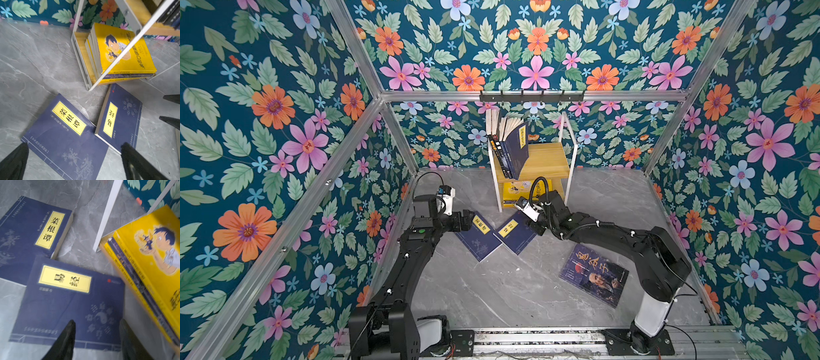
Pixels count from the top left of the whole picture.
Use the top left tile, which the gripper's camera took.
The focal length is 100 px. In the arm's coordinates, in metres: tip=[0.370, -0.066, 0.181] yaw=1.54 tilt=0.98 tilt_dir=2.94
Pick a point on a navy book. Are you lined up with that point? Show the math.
Navy book: at (67, 140)
Going straight down, the gripper lands at: (57, 149)
Gap right in the image ≈ 0.021 m
Gap up in the image ≈ 0.018 m
Image right, in the arm's axes = (cos(yaw), sin(yaw)) = (cos(1.54), sin(1.54)) = (0.031, 1.000)
Image up, in the arm's axes = (-sin(yaw), cos(yaw)) = (-1.000, 0.031)
Move = gap right × image right + gap up × image up = 0.021 × (0.031, 1.000) + 0.018 × (-1.000, 0.031) = (-0.017, 0.022) m
Goal = tip + move = (0.370, -0.066) + (-0.017, 0.022) = (0.353, -0.044) m
Length of the move = √((-0.017)² + 0.022²) = 0.028 m
Lined up (within 0.02 m)? 0.028 ≥ 0.02, so no
